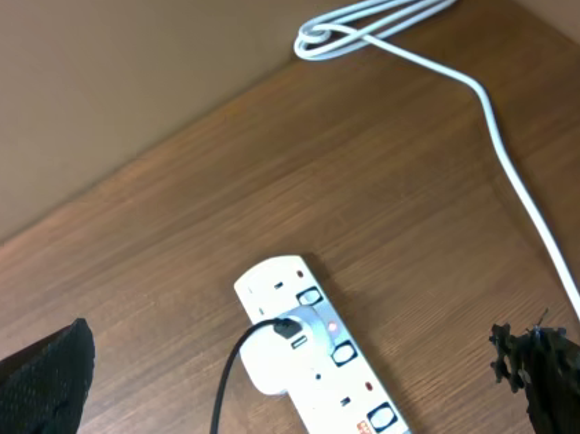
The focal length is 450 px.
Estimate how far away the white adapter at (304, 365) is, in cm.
35.6
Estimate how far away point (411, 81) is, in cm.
49.5
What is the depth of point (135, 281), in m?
0.448
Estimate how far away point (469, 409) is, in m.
0.343
